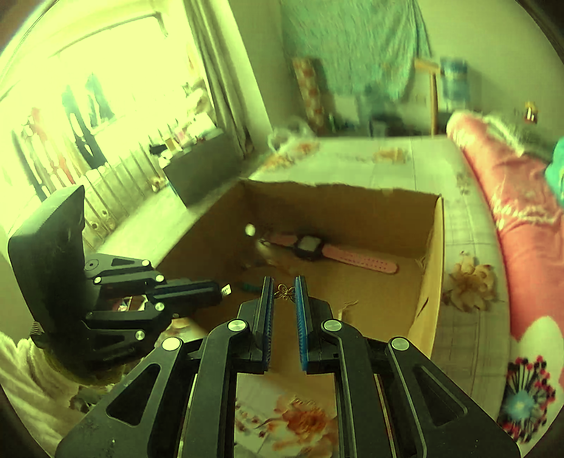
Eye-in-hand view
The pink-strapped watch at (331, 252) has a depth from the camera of 0.31 m.
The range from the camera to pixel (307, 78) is 1.54 m.
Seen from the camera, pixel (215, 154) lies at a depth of 1.53 m.
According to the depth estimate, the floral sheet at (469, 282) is 0.20 m from the camera.
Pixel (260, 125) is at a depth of 1.75 m.
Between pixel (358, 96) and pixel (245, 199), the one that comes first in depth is pixel (245, 199).
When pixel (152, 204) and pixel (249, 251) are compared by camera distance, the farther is pixel (152, 204).
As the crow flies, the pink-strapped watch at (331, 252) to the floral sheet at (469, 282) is 0.20 m.
